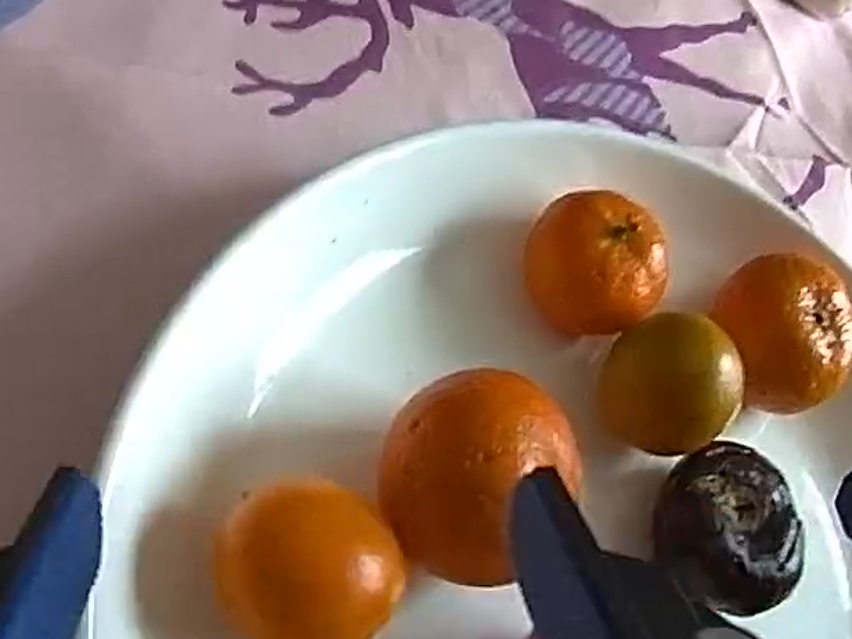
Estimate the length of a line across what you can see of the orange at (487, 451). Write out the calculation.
Actual size ~ 4.3 cm
Endpoints: (406, 557), (538, 386)
Size in pixels = sqrt((538 - 406)**2 + (557 - 386)**2) = 216 px
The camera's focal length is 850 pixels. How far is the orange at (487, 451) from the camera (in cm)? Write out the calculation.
Distance = focal length * actual size / size in pixels = 850 * 4.3 / 216 = 16.9 cm
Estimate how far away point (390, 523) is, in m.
0.159
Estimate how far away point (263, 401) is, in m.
0.179
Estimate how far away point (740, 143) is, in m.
0.276
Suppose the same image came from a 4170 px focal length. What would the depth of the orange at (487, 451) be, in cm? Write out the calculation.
Distance = focal length * actual size / size in pixels = 4170 * 4.3 / 216 = 83.0 cm
